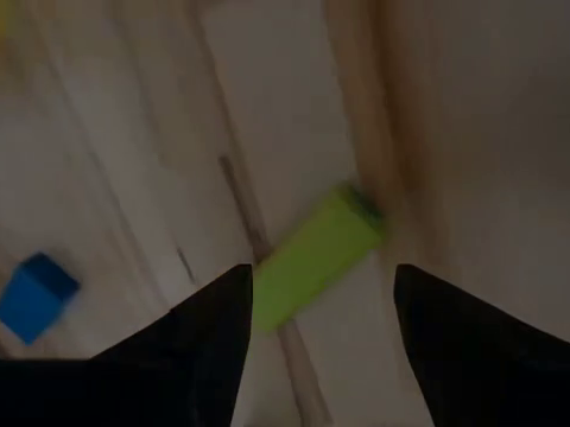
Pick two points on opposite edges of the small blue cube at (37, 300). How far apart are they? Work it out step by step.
Real size ≈ 3.3 cm
Opposite edges: (12, 277), (57, 318)
Size in pixels = sqrt((57 - 12)^2 + (318 - 277)^2) = 61 px
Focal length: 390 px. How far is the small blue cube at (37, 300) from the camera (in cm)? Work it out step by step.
Distance = focal length * real size / size in pixels = 390 * 3.3 / 61 = 21.1 cm
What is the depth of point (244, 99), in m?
0.133
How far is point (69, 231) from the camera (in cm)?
19.1
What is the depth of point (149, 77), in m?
0.140
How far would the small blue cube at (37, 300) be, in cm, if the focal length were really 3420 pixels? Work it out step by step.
Distance = focal length * real size / size in pixels = 3420 * 3.3 / 61 = 185.0 cm
